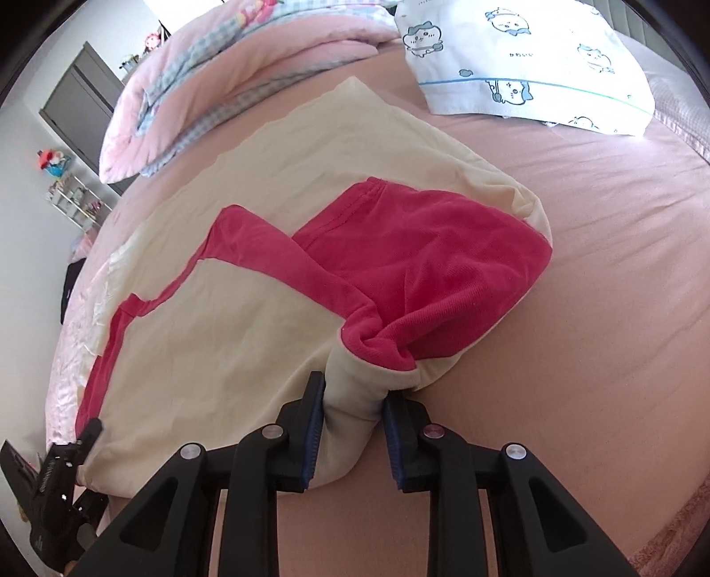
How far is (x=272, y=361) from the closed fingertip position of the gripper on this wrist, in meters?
0.04

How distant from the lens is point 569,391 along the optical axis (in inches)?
3.13

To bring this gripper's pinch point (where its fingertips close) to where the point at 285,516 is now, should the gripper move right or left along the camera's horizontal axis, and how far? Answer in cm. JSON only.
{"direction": "left", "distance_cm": 3.4}

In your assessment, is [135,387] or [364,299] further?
[135,387]

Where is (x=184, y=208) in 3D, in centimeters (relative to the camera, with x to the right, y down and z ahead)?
(-23.0, -13.4, 30.0)

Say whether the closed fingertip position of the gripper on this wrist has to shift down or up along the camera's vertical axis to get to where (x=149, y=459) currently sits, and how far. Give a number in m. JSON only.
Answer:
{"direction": "down", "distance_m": 0.074}

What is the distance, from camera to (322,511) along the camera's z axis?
0.09m

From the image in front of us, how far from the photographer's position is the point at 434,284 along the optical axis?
104 millimetres

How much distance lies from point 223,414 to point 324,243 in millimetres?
111

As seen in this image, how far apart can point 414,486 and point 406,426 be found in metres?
0.02

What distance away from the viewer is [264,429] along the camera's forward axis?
0.07 metres

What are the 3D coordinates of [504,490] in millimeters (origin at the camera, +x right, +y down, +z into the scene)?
(40, 49, 54)

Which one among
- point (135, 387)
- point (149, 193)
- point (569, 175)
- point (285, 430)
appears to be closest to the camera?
point (285, 430)

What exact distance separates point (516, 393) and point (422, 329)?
0.151 feet

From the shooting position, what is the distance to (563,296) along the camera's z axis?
96 mm

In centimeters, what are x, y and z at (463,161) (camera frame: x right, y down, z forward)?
(6.9, -9.3, 14.7)

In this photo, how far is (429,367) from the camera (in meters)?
0.10

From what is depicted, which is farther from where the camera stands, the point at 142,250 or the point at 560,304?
the point at 142,250

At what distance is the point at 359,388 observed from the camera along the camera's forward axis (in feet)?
0.30

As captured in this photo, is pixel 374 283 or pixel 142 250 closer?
pixel 374 283

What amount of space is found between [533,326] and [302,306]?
0.354 feet

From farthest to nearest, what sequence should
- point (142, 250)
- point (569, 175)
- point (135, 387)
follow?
point (142, 250) → point (135, 387) → point (569, 175)

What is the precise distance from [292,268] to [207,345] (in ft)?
0.25

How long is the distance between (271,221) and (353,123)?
0.14 metres

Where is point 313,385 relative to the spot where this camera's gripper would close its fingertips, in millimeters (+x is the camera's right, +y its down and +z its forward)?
(-17, -8, -29)

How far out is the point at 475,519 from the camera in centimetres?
4.1

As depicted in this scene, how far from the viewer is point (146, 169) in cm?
57.1
